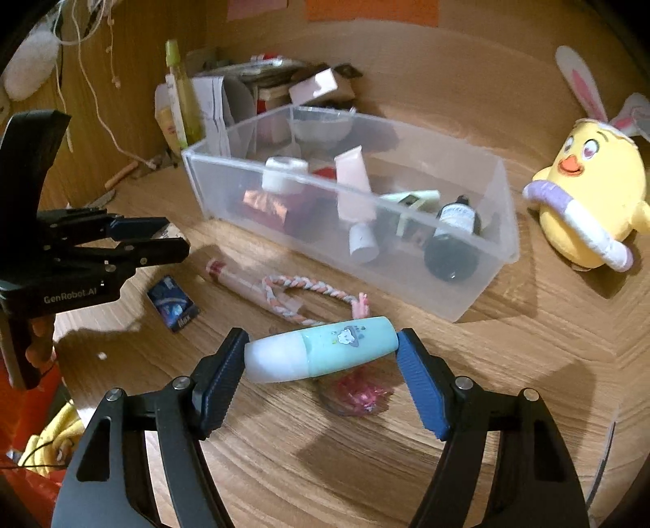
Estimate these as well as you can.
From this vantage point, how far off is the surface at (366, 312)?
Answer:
I'd estimate 15.0 centimetres.
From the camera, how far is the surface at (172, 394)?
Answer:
Somewhere near 6.4 centimetres.
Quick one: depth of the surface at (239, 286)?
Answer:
Looks like 16.7 centimetres.
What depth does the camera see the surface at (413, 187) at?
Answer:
26.4 centimetres.
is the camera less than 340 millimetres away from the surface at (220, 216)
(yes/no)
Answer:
yes
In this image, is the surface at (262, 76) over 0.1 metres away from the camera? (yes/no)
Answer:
yes
